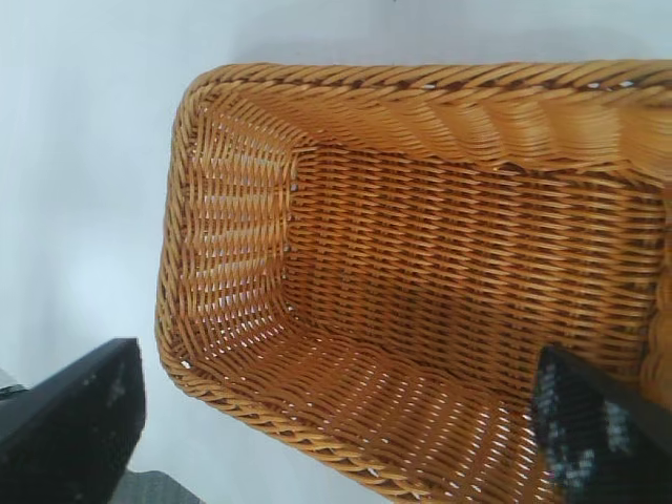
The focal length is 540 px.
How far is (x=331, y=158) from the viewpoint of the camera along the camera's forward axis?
13.44 inches

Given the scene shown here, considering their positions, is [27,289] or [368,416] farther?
[27,289]

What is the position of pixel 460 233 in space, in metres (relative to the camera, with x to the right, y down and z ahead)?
(0.065, -0.006, 0.297)

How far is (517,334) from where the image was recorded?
281 mm

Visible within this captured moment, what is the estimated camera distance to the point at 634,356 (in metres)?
0.251

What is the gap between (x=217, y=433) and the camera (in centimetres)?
43.5

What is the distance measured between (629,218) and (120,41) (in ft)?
1.384

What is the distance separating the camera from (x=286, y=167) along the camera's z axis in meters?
0.352

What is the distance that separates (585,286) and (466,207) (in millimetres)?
71

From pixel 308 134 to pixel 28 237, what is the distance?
1.297 ft

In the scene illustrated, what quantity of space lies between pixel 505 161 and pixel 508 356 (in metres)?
0.102

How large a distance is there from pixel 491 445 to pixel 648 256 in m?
0.114

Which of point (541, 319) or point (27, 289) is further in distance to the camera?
point (27, 289)

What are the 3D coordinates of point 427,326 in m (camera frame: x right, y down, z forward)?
(0.049, 0.047, 0.309)

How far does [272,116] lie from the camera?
31.2cm

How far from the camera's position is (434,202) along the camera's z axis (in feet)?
1.001

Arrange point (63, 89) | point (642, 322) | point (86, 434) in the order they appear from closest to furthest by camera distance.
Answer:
point (86, 434) → point (642, 322) → point (63, 89)

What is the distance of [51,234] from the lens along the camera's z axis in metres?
0.546

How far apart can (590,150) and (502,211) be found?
5.4cm

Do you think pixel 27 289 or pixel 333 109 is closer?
pixel 333 109

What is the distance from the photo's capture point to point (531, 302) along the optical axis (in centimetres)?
27.6

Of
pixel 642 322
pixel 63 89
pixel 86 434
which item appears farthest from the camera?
pixel 63 89

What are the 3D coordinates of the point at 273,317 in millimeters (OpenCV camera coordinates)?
(-47, 49, 362)
